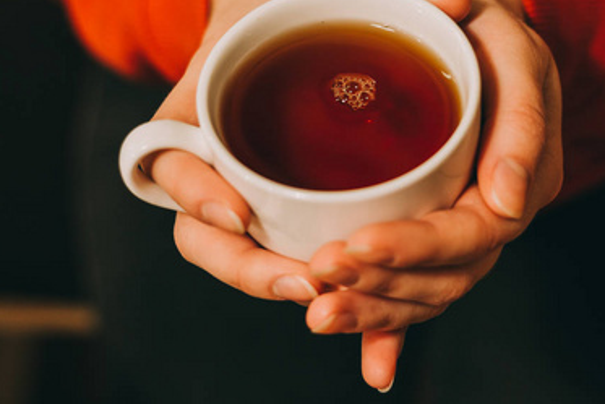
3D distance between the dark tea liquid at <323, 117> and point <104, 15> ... 166 millimetres.
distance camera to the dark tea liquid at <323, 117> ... 355 millimetres.
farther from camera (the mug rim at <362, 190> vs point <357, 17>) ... Point <357, 17>.
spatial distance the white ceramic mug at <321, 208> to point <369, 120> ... 65 millimetres.
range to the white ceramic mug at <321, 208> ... 299 millimetres.
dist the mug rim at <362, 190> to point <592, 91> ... 163 millimetres.
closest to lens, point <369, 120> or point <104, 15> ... Point <369, 120>.
